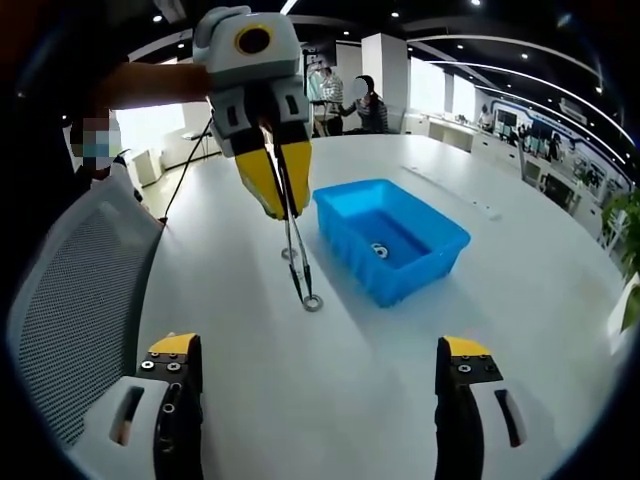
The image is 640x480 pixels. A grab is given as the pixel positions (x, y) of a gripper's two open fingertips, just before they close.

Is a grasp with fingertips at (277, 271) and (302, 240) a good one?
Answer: Yes

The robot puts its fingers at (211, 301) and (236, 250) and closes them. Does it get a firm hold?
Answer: No

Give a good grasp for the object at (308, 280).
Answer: [[283, 269], [306, 244]]

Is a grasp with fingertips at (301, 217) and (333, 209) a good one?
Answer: No

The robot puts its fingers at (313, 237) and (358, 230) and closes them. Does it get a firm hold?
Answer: Yes

